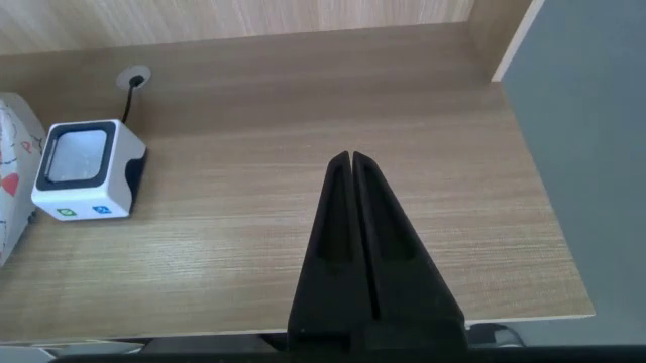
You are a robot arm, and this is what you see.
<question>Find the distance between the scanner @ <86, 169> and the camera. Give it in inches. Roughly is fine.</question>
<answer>15 inches</answer>
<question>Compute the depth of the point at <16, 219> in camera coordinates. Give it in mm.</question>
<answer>394 millimeters</answer>
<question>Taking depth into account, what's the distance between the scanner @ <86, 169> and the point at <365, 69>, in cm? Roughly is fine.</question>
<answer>40 centimeters</answer>
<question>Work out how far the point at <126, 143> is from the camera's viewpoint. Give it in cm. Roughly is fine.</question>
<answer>41 centimeters</answer>
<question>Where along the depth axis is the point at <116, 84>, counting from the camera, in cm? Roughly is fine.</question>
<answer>51 centimeters</answer>
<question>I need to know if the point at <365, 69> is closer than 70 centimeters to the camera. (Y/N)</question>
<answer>Y</answer>
